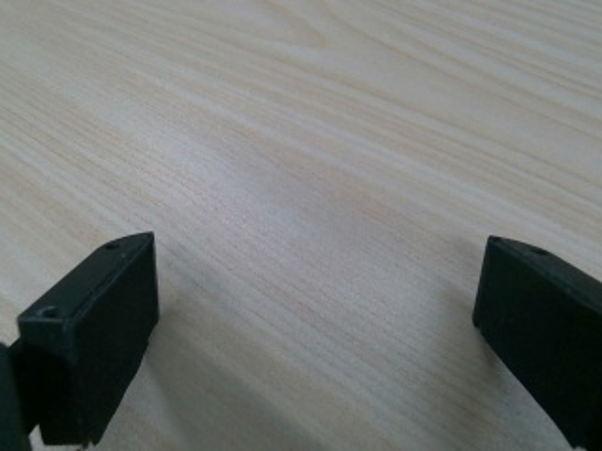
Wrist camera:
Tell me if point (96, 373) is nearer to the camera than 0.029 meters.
no
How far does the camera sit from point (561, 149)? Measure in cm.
13.6 centimeters
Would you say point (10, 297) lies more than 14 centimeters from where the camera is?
no
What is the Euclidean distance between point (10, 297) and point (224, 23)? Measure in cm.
12.2 centimeters
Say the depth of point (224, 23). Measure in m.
0.158 meters
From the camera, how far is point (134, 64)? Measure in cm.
14.5 centimeters
